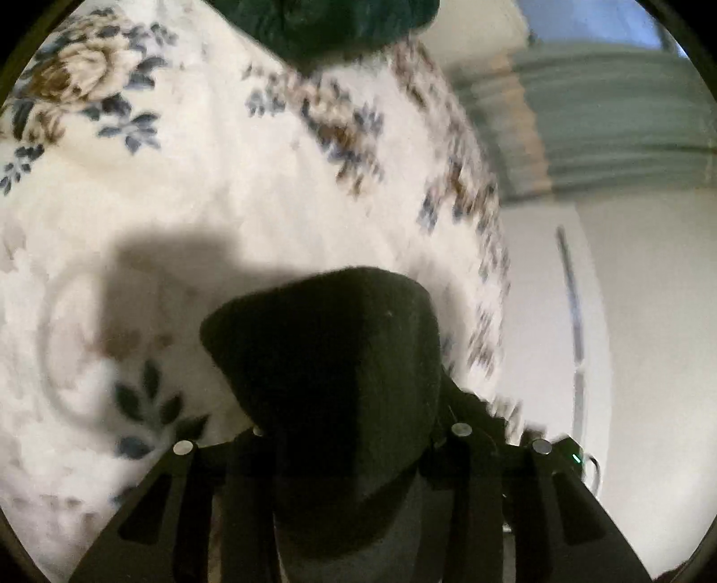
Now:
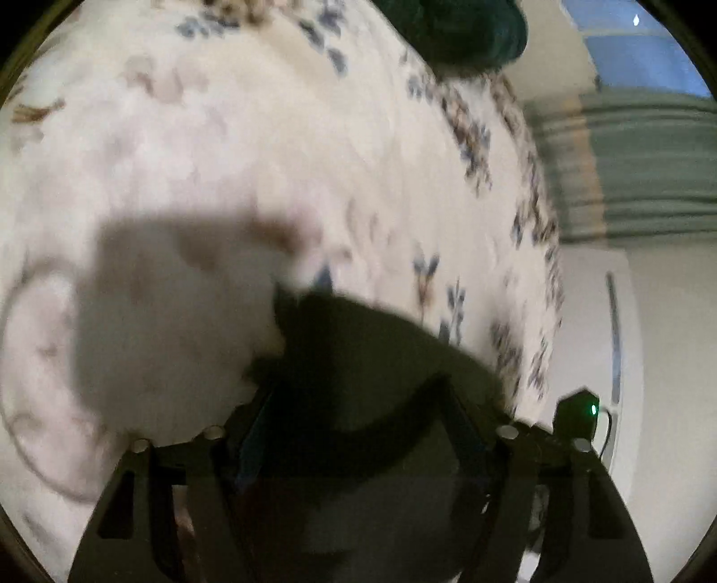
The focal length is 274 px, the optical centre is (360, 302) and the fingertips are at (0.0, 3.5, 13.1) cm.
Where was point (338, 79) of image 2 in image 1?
[133, 156]
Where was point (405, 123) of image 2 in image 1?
[236, 156]
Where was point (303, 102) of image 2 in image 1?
[97, 205]
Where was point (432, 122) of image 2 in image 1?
[280, 136]
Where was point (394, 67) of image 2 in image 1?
[229, 92]
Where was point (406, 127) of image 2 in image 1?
[237, 160]
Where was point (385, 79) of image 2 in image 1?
[210, 117]
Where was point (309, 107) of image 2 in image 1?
[103, 207]
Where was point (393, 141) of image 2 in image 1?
[216, 188]
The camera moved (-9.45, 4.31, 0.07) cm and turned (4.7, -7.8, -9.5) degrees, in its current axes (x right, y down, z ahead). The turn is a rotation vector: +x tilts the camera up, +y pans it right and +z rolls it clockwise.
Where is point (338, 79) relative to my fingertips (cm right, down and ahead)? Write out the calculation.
In image 1: (133, 156)
Lens distortion: too large to triangulate
Depth by eye ~ 13.3 cm
Right of the camera ~ -1.4 cm
Down from the camera ~ -14.3 cm
Offset = (right, down, depth) - fingertips = (-1.4, -14.3, 13.3) - (0.0, 3.5, 13.1) = (-1.4, -17.8, 0.2) cm
Between the fingers? no
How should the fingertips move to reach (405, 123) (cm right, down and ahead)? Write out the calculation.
In image 1: (236, 156)
Lens distortion: too large to triangulate
Depth by eye ~ 18.8 cm
Right of the camera ~ 3.7 cm
Down from the camera ~ -14.7 cm
Offset = (right, down, depth) - fingertips = (3.7, -14.7, 18.8) - (0.0, 3.5, 13.1) = (3.7, -18.2, 5.7) cm
Between the fingers? no
